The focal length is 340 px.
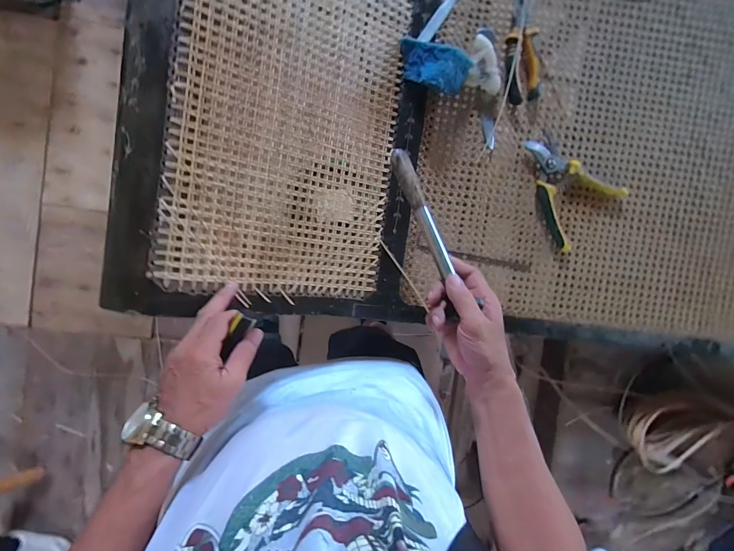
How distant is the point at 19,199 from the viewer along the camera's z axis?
111.4cm

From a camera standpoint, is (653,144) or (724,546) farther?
(724,546)

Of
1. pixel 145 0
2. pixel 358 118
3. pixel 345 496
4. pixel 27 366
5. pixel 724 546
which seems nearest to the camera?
pixel 345 496

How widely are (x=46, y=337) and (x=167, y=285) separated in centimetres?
114.9

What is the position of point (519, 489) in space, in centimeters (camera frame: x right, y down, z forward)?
(15.9, 22.3, 34.9)

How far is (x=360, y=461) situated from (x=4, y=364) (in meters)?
1.492

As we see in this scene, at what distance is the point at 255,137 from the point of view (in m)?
0.428

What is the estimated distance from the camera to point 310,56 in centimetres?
45.2

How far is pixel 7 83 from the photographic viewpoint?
1060 millimetres

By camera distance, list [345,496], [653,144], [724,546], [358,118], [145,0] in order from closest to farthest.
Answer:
[345,496] → [145,0] → [358,118] → [653,144] → [724,546]

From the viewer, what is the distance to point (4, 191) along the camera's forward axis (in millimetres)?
1106

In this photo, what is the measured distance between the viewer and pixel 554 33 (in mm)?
542

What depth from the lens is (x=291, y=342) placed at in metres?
1.276

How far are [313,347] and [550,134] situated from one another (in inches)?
40.67

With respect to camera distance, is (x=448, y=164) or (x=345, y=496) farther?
(x=448, y=164)

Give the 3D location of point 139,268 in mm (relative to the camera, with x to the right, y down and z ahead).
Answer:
(-266, -8, 392)

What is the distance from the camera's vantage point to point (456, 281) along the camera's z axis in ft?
1.322

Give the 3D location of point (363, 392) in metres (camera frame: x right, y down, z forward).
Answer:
(-0.005, 0.168, 0.480)

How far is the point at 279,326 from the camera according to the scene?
4.116ft

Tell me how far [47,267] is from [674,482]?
6.104 ft

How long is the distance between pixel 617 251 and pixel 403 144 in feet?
1.320

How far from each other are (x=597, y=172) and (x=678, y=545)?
2.605ft

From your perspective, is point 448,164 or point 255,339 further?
point 448,164
